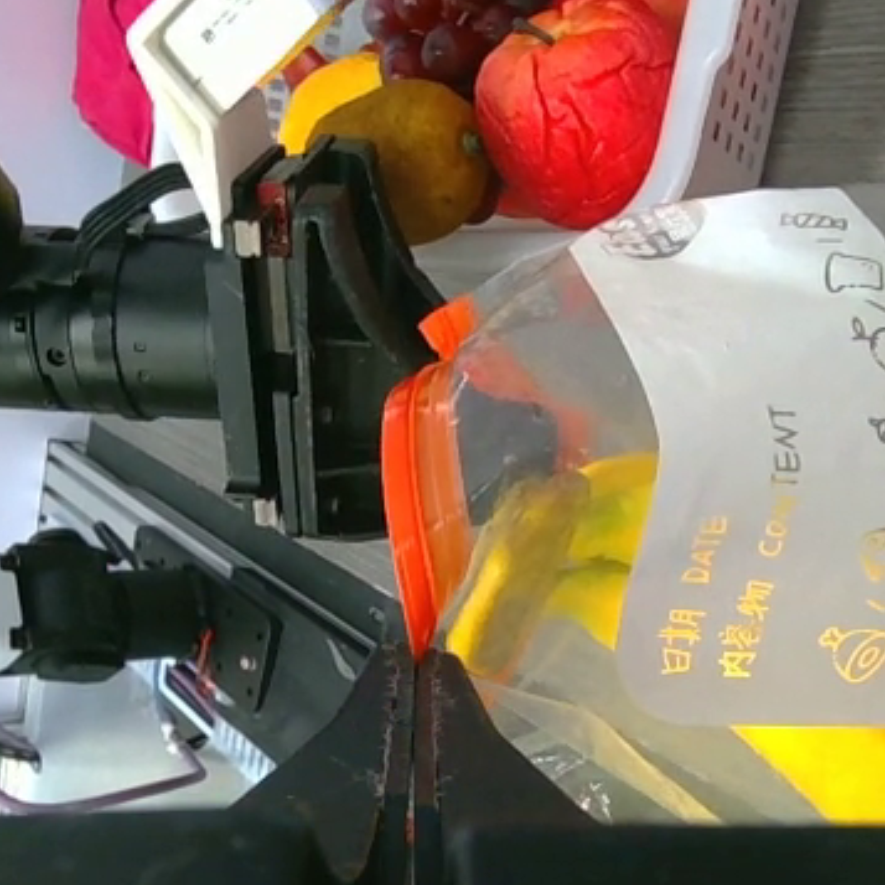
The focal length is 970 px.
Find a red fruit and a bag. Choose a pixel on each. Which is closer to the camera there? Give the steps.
Red fruit: pixel (573, 90), depth ~ 28.1 cm
Bag: pixel (806, 501), depth ~ 14.8 cm
Compare the depths: 14.8 < 28.1
Answer: bag
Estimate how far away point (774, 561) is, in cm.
14.8
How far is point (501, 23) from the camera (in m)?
0.348
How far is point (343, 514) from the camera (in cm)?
28.8
